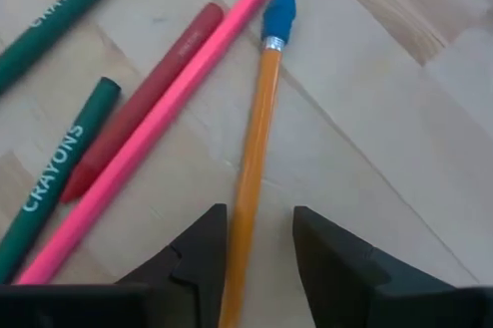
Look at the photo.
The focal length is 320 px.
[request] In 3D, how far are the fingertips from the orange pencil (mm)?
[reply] Roughly 76 millimetres.
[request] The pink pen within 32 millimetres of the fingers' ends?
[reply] No.
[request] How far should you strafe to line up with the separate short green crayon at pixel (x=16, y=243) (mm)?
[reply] 78 millimetres to the left, more or less.
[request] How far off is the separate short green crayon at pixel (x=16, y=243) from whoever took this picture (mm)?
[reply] Close to 101 millimetres.
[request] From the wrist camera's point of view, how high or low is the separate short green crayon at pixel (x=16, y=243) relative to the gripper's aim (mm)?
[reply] Moving 4 millimetres down aligns it.
